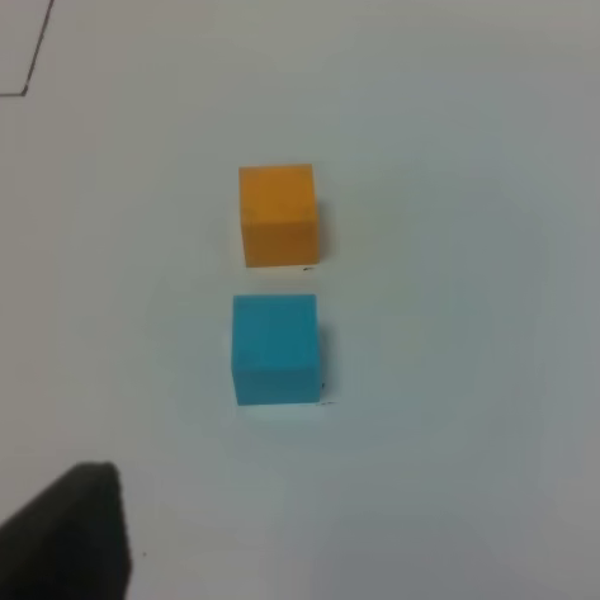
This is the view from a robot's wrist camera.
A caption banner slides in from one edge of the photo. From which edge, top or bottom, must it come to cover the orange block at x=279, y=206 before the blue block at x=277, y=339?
Top
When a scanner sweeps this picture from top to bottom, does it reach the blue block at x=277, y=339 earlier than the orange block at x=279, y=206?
No
